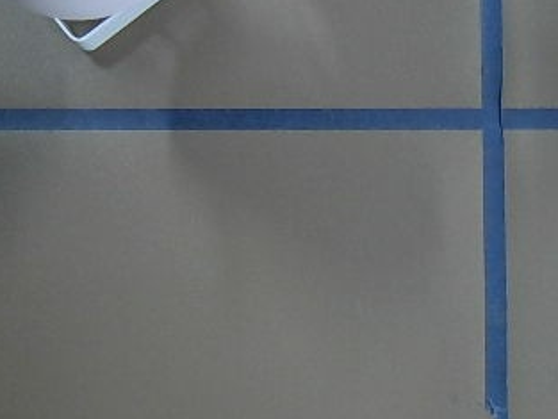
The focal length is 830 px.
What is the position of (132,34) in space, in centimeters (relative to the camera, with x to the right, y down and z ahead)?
(-6.5, -7.9, 39.4)

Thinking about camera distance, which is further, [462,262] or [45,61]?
[45,61]

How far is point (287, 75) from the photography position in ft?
1.264

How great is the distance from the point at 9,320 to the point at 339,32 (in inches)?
7.73

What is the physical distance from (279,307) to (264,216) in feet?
0.136

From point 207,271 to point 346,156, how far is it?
8.2 centimetres

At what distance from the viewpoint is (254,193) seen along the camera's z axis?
38.1cm

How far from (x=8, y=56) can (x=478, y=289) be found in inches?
9.36

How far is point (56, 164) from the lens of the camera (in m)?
0.391

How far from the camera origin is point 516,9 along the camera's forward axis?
378 mm

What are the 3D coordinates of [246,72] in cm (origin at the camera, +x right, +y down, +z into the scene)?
(-1.4, -6.2, 38.7)

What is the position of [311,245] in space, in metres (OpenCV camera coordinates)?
(0.015, 0.016, 0.376)

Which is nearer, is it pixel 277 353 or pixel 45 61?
pixel 277 353

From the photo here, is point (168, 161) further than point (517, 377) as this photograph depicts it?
Yes

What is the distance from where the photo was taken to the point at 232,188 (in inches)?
15.04

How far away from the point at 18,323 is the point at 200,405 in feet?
0.291

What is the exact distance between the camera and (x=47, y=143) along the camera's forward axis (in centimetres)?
39.3

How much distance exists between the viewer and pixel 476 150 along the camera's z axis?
0.373 metres

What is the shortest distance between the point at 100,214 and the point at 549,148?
206 millimetres

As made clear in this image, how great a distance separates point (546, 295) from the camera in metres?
0.362

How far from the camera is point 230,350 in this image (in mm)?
374
